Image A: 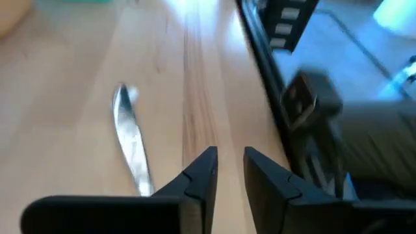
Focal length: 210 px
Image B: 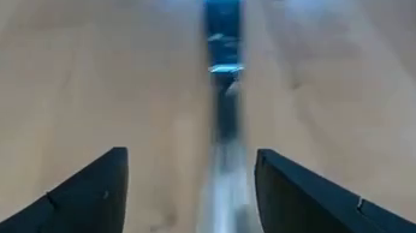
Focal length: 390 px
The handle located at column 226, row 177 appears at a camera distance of 13.4 cm.
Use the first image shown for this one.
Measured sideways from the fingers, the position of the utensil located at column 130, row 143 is 8.1 cm left.
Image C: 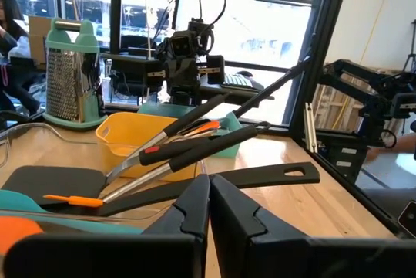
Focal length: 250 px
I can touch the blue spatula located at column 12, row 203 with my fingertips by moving 19.8 cm left, 9.9 cm down and 13.4 cm forward.
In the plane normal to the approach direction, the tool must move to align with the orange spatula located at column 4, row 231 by 19.7 cm left and 11.9 cm down.
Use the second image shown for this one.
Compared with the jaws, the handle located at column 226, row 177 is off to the right.
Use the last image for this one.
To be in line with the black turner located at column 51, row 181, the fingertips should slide 18.7 cm left.
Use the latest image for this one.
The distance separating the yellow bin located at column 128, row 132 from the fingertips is 44.3 cm.
